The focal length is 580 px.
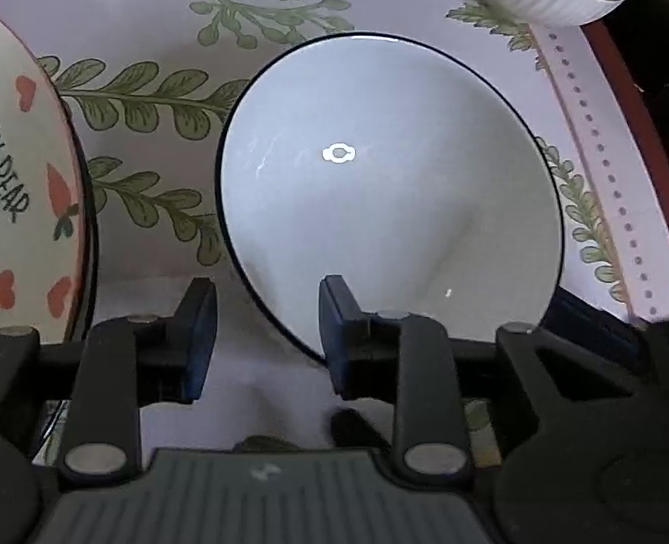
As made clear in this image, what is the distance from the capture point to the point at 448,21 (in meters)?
0.287

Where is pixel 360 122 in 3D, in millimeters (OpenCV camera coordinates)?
(9, -49, 188)

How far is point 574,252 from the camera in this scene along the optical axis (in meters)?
0.269

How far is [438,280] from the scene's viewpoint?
19.8cm

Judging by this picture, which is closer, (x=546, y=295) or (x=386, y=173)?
(x=546, y=295)

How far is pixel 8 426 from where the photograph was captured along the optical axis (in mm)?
70

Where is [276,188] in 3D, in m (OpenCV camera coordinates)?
(-0.018, -0.026, 0.176)

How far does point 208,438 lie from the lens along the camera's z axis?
189mm

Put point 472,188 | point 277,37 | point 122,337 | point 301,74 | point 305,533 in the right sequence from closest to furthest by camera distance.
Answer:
point 305,533 → point 122,337 → point 301,74 → point 472,188 → point 277,37

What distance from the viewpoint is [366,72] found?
0.589 feet

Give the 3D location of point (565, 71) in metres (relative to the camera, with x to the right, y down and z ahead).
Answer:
(0.139, -0.111, 0.308)

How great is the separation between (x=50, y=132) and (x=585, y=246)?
24.4 cm

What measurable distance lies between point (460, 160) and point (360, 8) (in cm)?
12.3

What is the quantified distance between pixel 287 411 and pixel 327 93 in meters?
0.109

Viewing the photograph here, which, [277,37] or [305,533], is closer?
[305,533]

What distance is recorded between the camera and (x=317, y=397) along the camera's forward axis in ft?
0.677

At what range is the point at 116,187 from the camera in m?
0.201

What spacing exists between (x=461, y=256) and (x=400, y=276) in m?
0.022

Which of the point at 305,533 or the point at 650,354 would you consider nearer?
the point at 305,533

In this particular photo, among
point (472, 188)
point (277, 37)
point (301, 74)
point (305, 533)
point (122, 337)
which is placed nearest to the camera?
point (305, 533)

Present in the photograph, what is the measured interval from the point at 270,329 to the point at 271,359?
11mm

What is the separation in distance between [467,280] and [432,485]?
0.442 feet

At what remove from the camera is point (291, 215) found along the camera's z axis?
0.182 m
